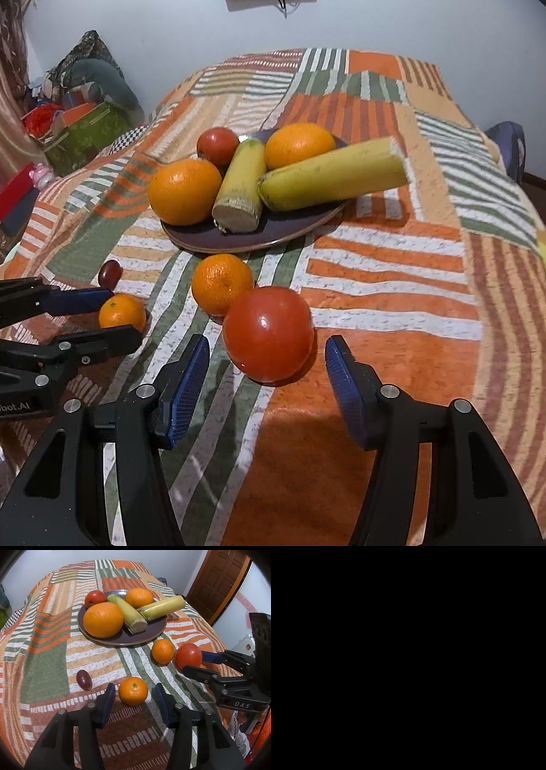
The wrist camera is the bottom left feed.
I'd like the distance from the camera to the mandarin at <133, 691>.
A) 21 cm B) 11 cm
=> B
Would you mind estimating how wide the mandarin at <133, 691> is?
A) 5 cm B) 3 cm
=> B
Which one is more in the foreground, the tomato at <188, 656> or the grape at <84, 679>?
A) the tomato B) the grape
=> B
